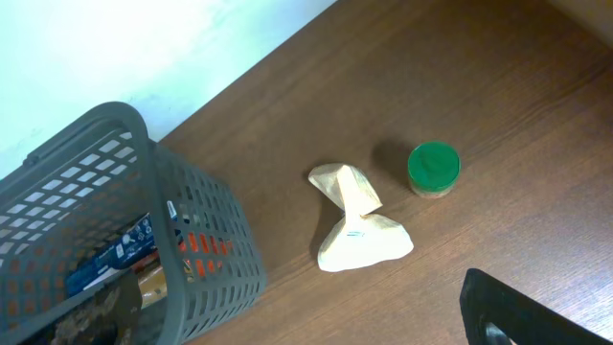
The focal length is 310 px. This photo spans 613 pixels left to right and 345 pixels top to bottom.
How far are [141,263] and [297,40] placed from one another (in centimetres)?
51.7

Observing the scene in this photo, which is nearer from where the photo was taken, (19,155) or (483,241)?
(483,241)

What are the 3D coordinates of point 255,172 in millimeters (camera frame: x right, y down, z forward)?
(-93, 3, 600)

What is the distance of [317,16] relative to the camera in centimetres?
64.5

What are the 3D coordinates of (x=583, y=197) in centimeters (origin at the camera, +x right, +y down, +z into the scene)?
(38.1, 3.6, 41.8)

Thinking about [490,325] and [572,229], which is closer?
[490,325]

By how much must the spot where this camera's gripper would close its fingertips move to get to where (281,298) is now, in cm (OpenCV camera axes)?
(-3.8, 17.9, 42.7)

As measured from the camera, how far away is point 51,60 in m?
0.46

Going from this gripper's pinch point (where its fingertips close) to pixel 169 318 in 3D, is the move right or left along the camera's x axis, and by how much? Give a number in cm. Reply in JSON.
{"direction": "left", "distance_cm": 11.6}

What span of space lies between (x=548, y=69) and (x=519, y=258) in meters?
0.29

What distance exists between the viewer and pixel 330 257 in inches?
18.46

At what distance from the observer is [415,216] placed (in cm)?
48.4

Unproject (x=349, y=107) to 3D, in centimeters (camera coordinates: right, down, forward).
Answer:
(8.3, -11.6, 56.9)

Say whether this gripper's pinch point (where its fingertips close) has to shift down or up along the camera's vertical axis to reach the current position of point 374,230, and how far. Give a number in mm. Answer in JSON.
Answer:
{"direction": "down", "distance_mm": 50}

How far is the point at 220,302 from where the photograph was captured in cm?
36.6

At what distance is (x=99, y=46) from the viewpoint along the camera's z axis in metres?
0.48

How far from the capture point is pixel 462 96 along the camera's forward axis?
1.662 feet

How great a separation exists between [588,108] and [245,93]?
0.58m

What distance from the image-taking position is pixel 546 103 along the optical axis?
1.519ft

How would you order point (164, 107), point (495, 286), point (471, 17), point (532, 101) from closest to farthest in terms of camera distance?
point (495, 286) < point (532, 101) < point (471, 17) < point (164, 107)

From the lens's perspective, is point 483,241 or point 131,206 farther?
point 131,206

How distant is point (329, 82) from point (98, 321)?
1.865ft

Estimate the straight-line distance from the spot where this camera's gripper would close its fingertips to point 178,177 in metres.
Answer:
0.33

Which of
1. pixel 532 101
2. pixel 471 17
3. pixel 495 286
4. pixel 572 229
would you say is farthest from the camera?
pixel 471 17

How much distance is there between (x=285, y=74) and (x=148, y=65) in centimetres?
25.3

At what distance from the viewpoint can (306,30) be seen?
64.6 centimetres

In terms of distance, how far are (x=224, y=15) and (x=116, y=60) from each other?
0.641 ft
